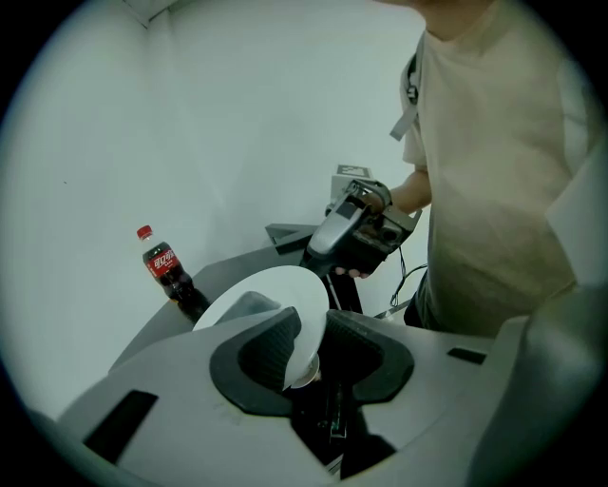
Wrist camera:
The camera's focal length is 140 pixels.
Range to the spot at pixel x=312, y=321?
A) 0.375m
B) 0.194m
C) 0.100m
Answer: C) 0.100m
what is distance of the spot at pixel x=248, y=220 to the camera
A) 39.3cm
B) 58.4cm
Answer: B) 58.4cm
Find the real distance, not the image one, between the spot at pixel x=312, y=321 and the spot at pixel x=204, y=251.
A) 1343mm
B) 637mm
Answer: B) 637mm
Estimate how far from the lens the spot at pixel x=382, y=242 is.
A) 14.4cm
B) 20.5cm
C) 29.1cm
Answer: B) 20.5cm
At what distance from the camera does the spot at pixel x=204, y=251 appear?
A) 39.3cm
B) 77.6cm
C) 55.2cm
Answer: C) 55.2cm
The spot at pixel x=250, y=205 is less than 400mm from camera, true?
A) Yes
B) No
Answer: B) No
